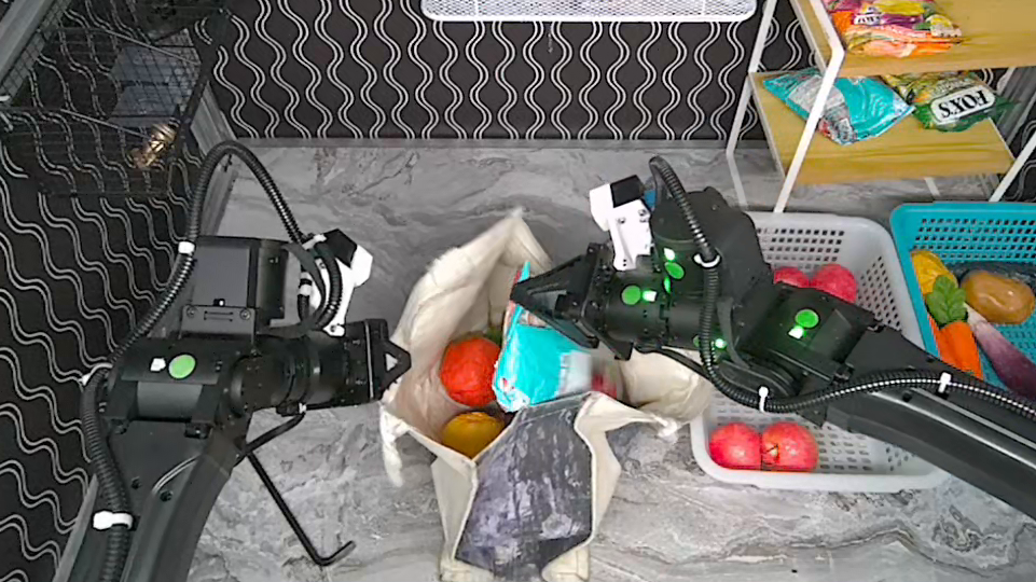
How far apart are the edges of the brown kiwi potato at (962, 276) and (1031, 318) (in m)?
0.10
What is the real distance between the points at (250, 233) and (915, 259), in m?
0.90
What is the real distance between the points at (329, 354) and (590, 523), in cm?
30.8
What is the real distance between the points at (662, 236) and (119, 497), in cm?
36.0
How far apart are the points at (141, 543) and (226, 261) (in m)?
0.19
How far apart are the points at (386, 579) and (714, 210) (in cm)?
55.7
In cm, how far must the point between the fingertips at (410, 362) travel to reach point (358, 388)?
10.6
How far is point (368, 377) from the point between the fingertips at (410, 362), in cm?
10.9
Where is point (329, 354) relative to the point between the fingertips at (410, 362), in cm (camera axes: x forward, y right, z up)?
-11.0, -4.3, 2.5
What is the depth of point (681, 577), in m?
0.84
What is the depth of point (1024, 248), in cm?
104.2
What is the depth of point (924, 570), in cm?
84.6
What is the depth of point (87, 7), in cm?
94.5
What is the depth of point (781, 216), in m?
1.01
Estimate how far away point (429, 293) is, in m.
0.77
